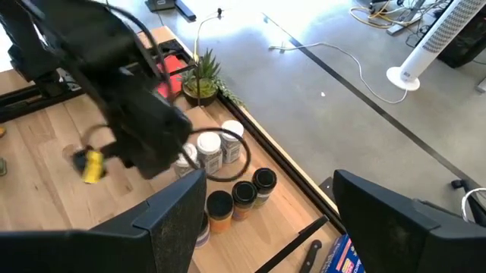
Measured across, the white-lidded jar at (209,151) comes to 4.5 cm.
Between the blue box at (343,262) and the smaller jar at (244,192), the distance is 24.2 cm.
